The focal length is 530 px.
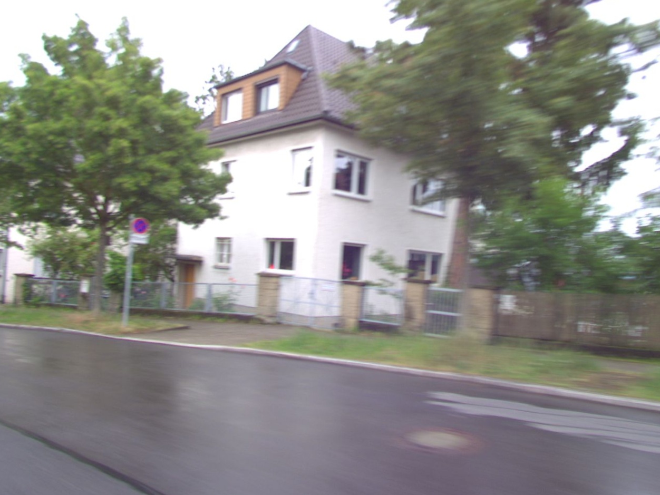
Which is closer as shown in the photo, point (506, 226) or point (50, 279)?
point (506, 226)

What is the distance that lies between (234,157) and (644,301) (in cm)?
1556

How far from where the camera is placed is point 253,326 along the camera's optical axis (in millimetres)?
16295

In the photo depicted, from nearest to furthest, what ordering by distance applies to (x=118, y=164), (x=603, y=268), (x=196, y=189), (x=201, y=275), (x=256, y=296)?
(x=603, y=268)
(x=118, y=164)
(x=196, y=189)
(x=256, y=296)
(x=201, y=275)

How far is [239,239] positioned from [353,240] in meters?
4.87

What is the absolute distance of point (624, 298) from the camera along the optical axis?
32.9ft

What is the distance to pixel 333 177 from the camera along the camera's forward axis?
58.3 feet

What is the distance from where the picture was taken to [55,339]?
13394 millimetres

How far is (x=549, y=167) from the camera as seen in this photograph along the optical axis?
926 centimetres

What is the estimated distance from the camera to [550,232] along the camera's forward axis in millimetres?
11200

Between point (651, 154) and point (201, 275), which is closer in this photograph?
point (651, 154)

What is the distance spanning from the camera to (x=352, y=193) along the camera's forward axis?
69.5 ft

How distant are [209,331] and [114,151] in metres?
5.44

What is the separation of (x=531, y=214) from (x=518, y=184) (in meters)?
4.26

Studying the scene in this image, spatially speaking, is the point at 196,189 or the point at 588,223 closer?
the point at 588,223

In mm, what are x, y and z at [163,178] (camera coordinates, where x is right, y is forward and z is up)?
(-4372, 14216, 1762)

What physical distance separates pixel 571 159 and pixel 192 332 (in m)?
10.8

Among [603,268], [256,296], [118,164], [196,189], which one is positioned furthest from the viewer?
[256,296]

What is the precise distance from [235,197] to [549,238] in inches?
506

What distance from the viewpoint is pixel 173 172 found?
14306mm

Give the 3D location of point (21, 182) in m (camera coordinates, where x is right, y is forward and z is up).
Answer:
(-8.16, 14.51, 1.67)

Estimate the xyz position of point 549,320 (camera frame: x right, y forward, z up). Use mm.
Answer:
(5817, 13629, -1881)

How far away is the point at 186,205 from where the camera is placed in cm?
1533
